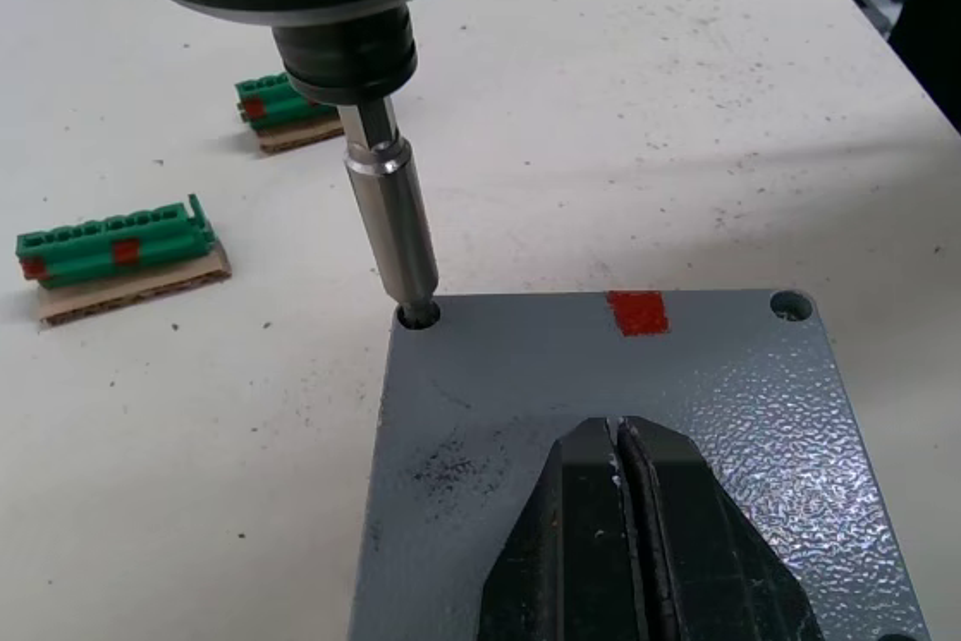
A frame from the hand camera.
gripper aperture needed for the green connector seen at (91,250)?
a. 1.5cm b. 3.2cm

a

